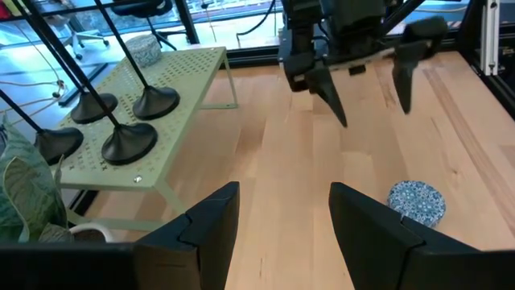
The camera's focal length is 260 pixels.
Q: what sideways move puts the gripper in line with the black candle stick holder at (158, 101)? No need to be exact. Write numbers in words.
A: Left fifteen centimetres
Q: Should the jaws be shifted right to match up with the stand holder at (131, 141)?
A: No
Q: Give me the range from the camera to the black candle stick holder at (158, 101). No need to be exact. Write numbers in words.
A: Thirty-six centimetres
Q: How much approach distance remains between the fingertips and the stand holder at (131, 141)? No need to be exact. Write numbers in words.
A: Twenty centimetres
